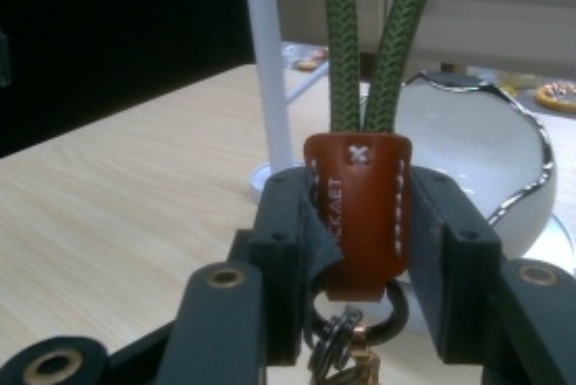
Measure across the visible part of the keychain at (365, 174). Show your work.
Real size ≈ 1.9 cm
Edges: (308, 169), (410, 178)
Apparent size = √((410 − 308)² + (178 − 169)²) = 102 px
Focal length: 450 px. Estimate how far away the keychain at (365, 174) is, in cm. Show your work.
Depth = focal length × real size ÷ apparent size = 450 × 1.9 ÷ 102 = 8.4 cm
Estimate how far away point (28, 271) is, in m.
0.32
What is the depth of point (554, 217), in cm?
31.3
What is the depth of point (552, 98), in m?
1.89
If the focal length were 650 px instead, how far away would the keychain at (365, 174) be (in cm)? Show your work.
Depth = focal length × real size ÷ apparent size = 650 × 1.9 ÷ 102 = 12.1 cm
